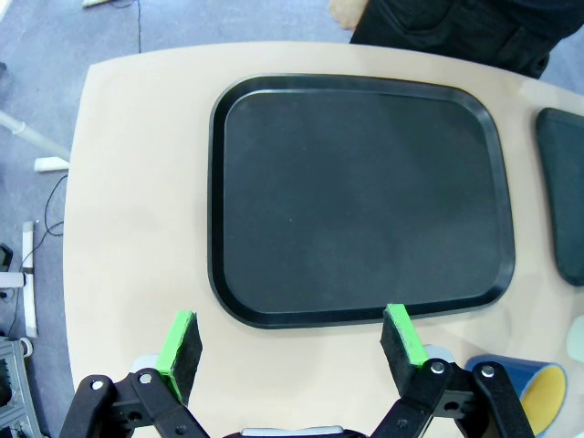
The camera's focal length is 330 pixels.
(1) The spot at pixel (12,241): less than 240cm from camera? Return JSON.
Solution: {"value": true}
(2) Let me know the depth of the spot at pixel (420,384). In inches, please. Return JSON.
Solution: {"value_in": 3.4}
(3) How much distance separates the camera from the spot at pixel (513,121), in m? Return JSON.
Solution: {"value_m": 0.373}
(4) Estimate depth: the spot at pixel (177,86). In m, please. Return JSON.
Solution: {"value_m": 0.348}
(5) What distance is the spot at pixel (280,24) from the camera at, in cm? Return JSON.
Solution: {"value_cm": 135.3}
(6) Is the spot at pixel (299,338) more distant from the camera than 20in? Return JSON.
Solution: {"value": false}
